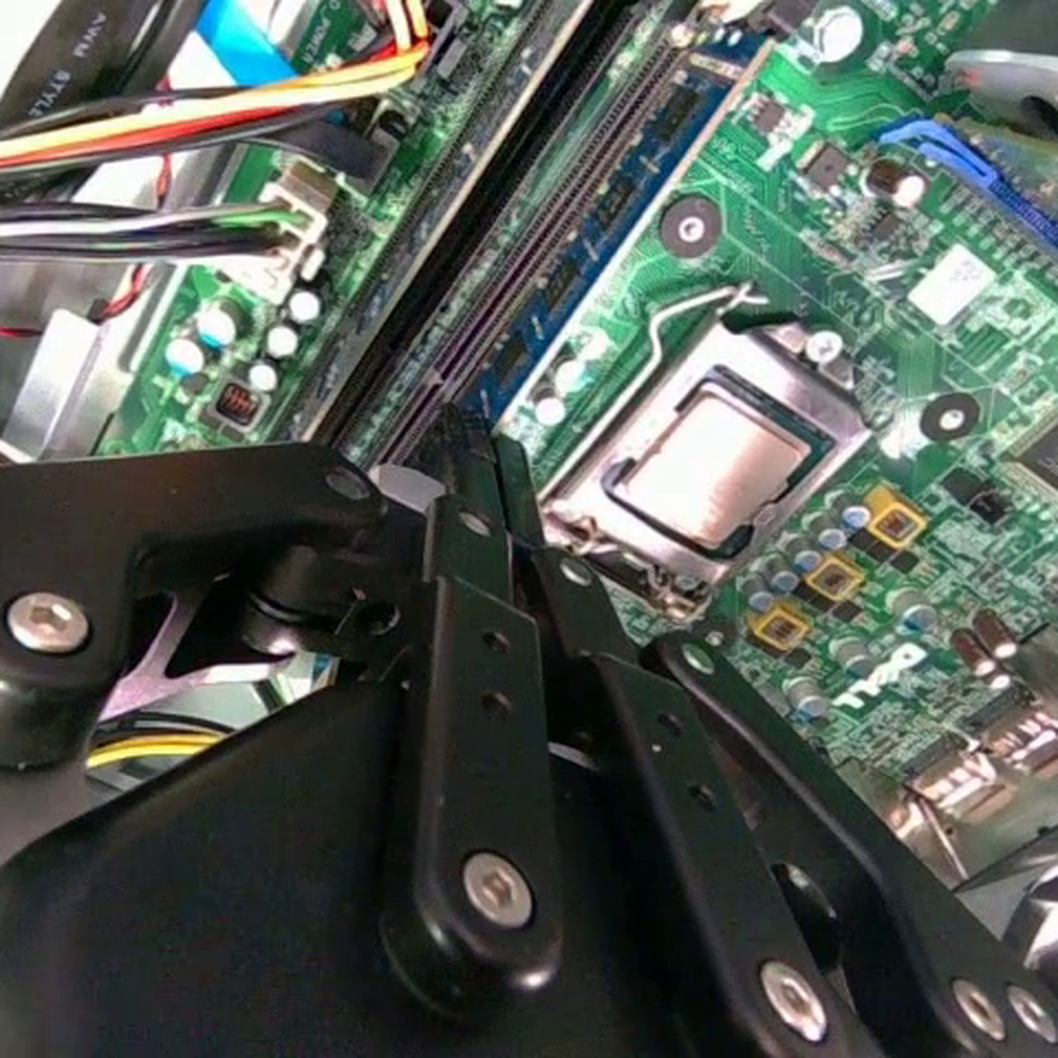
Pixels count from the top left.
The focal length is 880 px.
**Can you estimate how far the motherboard at x=774, y=298 is from the CPU socket at x=686, y=479 in cm? Just the number.**
4.2

**Before the grasp: does the CPU socket at x=686, y=479 fit within a 15 centimetres grip aperture?**
Yes.

**What's the z-distance of the CPU socket at x=686, y=479 from the camera in cm? Just the number.**
19.4

